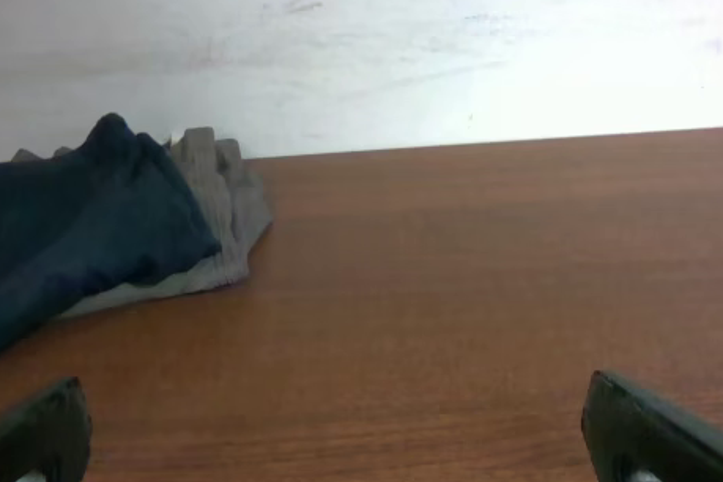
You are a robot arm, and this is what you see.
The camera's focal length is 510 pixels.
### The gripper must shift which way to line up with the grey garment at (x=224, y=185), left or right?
Left.

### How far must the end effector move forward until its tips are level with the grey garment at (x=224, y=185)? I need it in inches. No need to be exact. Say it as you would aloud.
Sixteen inches.

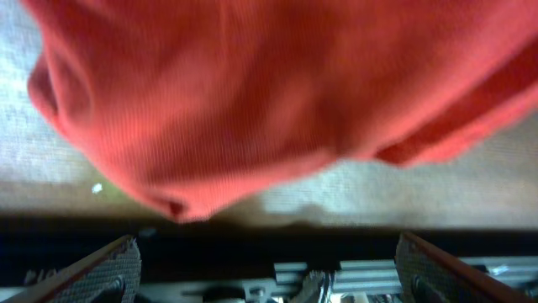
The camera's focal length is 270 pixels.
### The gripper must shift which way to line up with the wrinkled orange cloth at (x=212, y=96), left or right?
Left.

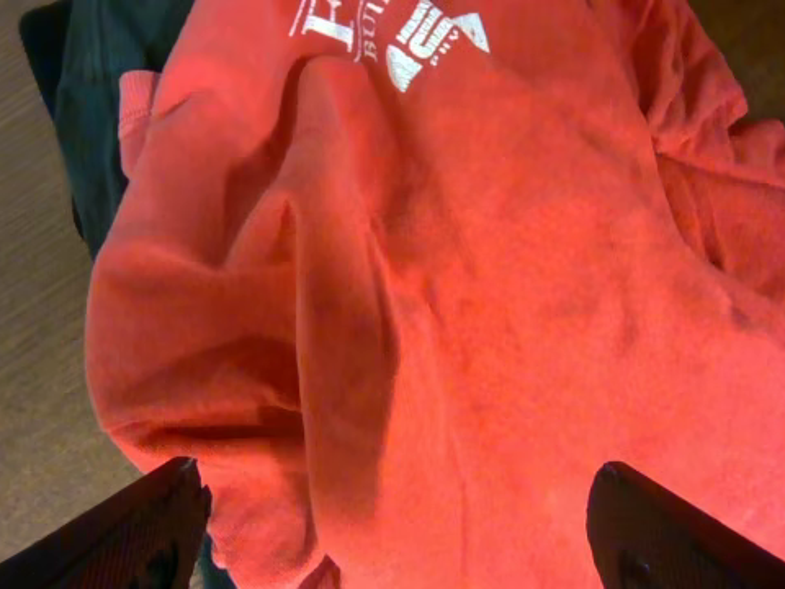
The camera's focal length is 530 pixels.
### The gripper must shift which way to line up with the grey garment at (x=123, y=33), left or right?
Left.

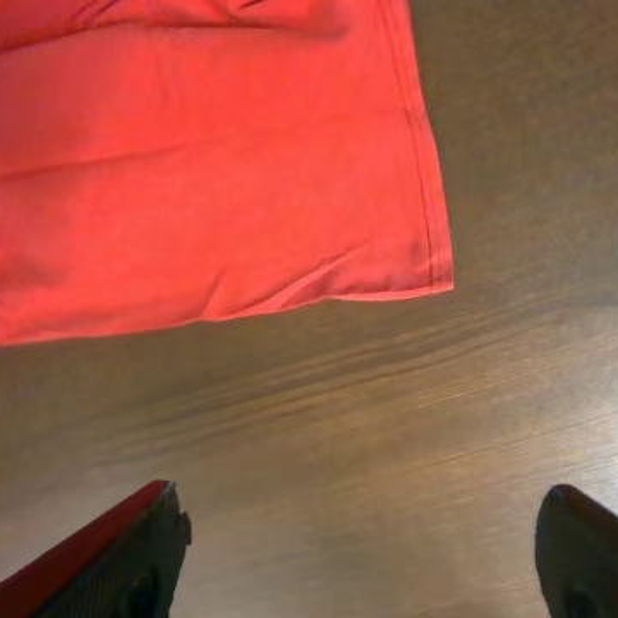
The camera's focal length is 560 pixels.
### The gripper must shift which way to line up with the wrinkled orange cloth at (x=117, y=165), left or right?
Left.

